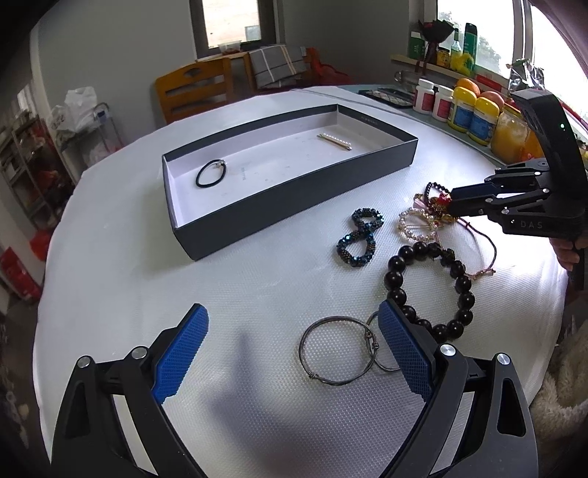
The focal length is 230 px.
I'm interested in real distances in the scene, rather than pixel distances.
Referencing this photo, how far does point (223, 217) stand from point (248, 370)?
112 mm

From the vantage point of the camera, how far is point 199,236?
0.549ft

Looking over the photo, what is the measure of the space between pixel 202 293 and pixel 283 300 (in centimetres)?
6.4

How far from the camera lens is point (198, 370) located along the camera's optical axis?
0.410 feet

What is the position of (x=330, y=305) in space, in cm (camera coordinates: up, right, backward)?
(-4.4, 2.6, -15.3)

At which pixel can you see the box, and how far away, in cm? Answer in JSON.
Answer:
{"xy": [294, 206], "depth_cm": 20.5}

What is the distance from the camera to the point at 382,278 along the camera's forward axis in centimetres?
16.4

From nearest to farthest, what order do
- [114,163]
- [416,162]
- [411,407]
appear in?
[411,407] → [416,162] → [114,163]

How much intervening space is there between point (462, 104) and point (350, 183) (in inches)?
16.55

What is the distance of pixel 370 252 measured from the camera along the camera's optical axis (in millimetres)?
175

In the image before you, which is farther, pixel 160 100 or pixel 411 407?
pixel 160 100

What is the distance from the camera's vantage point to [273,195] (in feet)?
0.592

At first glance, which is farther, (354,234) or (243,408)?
(354,234)

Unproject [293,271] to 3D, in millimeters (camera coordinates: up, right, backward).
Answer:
(-21, -1, -173)

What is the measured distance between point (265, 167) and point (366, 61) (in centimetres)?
115.4

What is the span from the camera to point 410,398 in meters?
0.104

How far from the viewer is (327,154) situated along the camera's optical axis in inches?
11.10

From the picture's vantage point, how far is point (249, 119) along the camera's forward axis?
41.0 cm
